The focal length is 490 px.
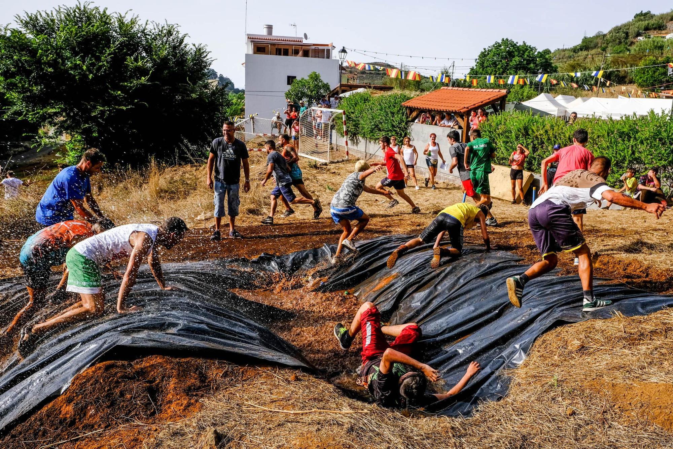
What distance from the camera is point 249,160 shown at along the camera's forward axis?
17312 millimetres

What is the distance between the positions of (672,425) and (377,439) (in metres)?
1.90

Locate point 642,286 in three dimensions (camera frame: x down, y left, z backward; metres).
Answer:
(0.68, -3.37, -5.43)

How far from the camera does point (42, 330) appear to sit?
4484 millimetres

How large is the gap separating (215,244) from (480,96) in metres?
10.9

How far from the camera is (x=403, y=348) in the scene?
4695mm

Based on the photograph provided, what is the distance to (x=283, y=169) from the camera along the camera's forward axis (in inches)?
372

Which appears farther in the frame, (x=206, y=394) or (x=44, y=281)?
(x=44, y=281)

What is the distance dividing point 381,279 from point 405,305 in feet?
2.63

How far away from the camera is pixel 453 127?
14906 mm

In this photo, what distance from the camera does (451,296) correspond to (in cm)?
566

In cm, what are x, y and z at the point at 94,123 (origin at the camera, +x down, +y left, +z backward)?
(-298, 714, -1455)

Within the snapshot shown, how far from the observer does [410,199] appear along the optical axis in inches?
418

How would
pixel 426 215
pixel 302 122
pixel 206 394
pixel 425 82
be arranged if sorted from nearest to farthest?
pixel 206 394
pixel 426 215
pixel 302 122
pixel 425 82

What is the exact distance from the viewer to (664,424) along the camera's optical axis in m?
3.20

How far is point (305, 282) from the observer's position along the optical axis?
284 inches

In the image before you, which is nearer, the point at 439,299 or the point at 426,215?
the point at 439,299

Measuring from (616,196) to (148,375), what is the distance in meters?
3.99

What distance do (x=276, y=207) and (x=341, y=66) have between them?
24131 millimetres

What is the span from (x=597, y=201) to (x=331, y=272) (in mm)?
3811

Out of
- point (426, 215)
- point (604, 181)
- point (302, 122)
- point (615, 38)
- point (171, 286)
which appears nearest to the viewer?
point (604, 181)

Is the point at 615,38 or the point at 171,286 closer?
the point at 171,286

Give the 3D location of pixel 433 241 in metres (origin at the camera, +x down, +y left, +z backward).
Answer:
(0.23, -1.33, -6.75)
